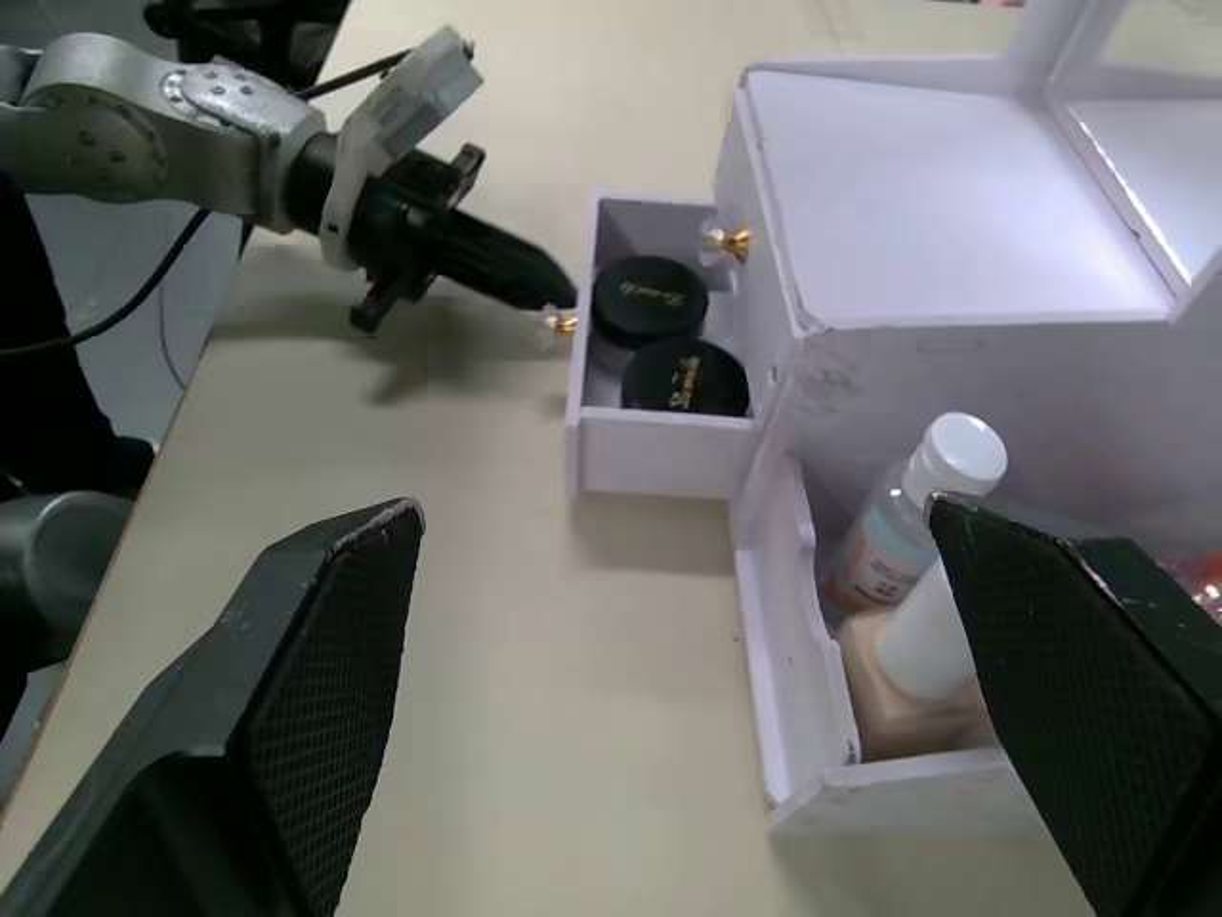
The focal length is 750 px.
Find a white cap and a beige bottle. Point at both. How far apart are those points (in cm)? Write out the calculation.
White cap: pixel (961, 453), depth ≈ 19.9 cm
Beige bottle: pixel (909, 667), depth ≈ 19.4 cm
Difference in the image plane ≈ 5.8 cm
Depth difference = 19.9 − 19.4 = 0.5 cm
Straight-line distance = √(difference in the image plane² + depth difference²) = √(5.8² + 0.5²) = 5.8 cm
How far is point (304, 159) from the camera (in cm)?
33.5
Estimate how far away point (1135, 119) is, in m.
0.28
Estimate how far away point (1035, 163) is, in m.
0.27
